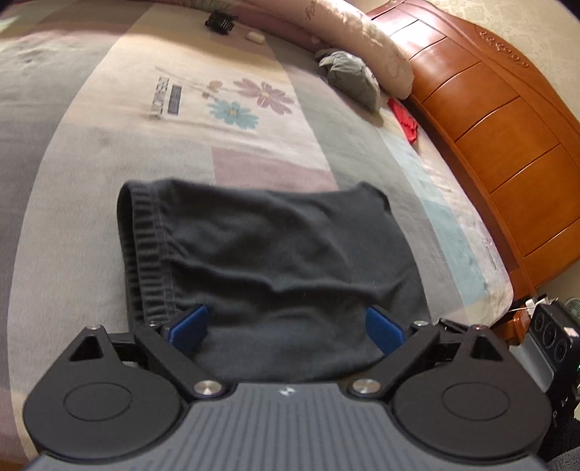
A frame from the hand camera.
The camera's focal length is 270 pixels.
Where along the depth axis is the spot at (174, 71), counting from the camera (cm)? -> 31.5
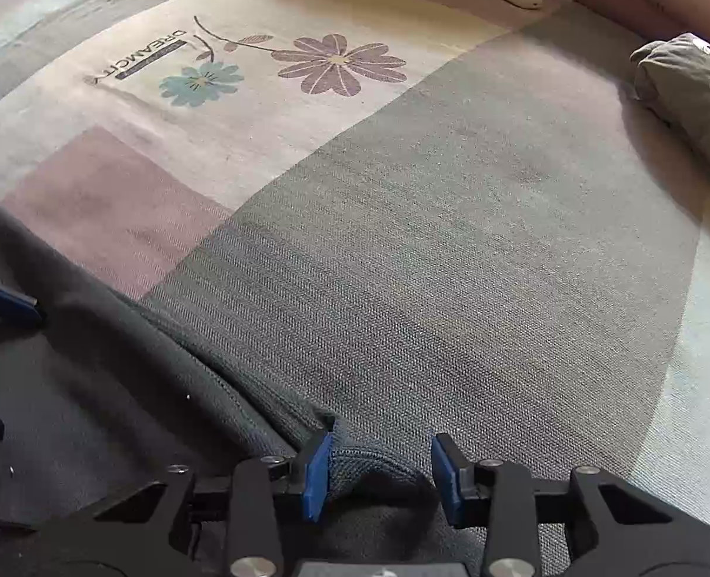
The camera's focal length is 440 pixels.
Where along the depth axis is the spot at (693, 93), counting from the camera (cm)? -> 27.2
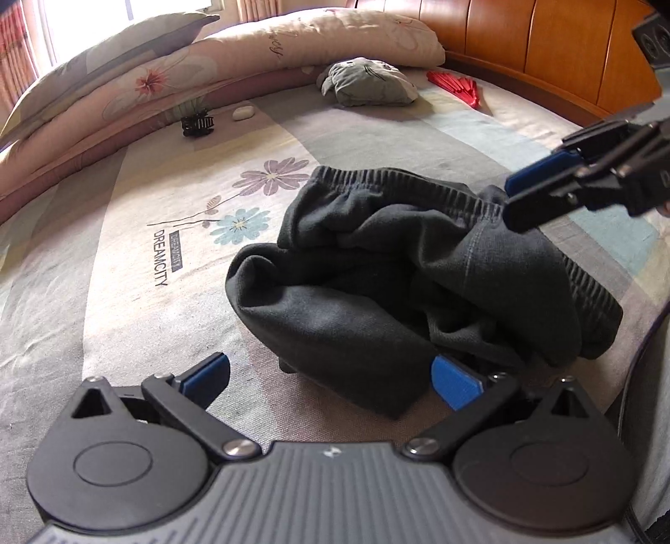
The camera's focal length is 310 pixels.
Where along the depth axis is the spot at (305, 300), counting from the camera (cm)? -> 19.0
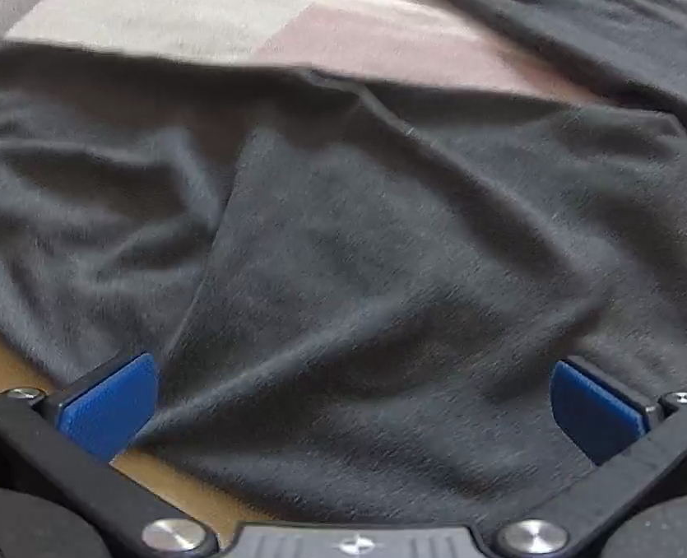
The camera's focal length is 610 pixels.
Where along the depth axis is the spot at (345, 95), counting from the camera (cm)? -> 24.1
